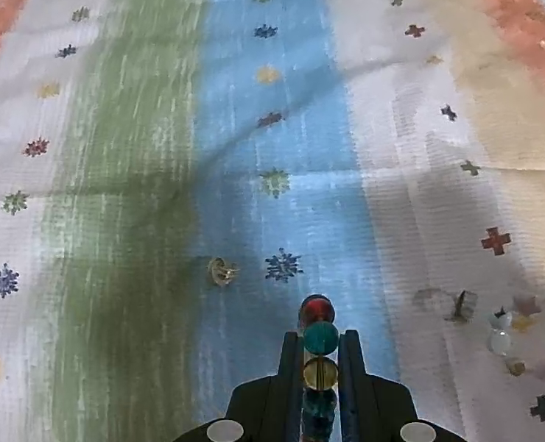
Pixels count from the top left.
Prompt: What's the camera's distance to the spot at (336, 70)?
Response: 36 centimeters or so.

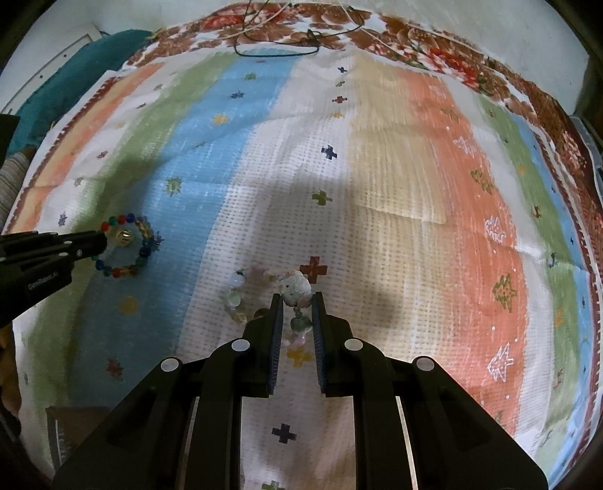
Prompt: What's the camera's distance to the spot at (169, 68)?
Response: 34 centimeters or so.

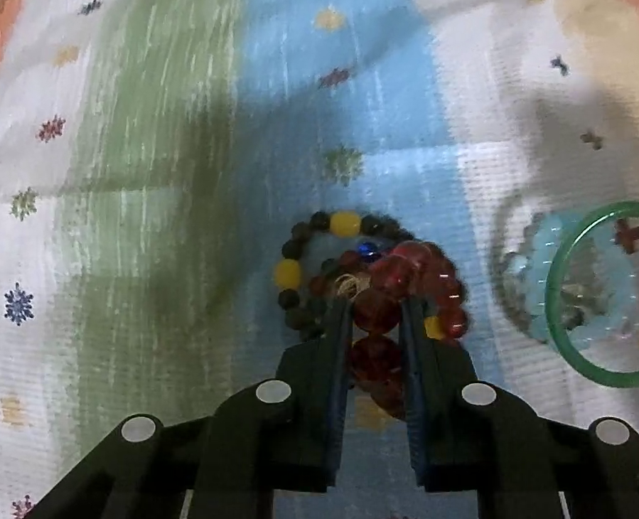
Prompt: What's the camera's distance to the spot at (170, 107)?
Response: 24 centimeters or so.

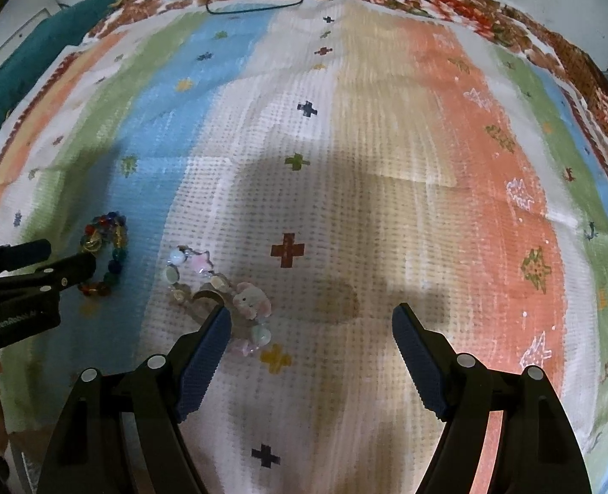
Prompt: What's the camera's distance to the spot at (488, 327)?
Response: 13 centimeters or so.

